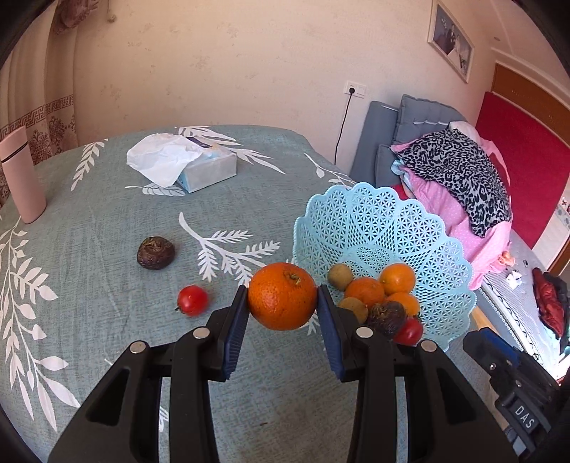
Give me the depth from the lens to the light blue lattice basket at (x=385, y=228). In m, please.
about 0.273 m

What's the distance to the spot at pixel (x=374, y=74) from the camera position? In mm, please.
about 1063 mm

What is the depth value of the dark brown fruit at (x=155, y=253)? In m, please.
about 0.190 m

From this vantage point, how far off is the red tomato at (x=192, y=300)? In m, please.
about 0.162 m

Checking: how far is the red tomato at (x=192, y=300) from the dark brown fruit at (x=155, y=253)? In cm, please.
about 6.9 cm

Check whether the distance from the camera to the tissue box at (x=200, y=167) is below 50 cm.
yes

